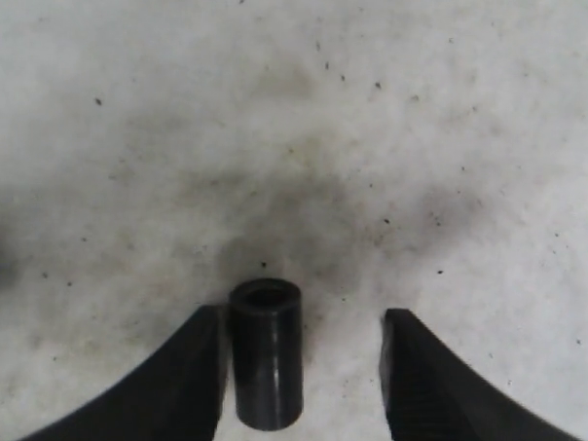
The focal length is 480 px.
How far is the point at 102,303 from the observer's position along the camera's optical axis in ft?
0.37

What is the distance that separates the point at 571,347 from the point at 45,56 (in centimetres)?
18.9

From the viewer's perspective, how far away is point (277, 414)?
0.12 meters

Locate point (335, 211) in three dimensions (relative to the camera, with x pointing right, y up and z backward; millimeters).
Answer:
(11, 2, -127)

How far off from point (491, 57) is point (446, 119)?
20mm

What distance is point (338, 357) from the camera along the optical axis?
142 millimetres

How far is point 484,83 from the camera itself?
0.13m

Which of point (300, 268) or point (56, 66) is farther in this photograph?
point (300, 268)

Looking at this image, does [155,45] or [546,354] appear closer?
[155,45]

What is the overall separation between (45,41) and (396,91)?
0.08 meters

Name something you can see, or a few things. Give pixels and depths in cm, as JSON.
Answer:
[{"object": "short black sleeve", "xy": [267, 366], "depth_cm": 11.3}]

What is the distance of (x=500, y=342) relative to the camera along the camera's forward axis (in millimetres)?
165

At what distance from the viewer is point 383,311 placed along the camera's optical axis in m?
0.14

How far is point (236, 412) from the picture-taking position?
0.404 feet

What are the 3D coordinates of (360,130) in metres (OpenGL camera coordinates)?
(0.017, 0.023, -0.122)

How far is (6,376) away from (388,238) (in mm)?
99

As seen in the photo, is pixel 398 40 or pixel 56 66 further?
pixel 398 40

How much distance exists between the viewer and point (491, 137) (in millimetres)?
137
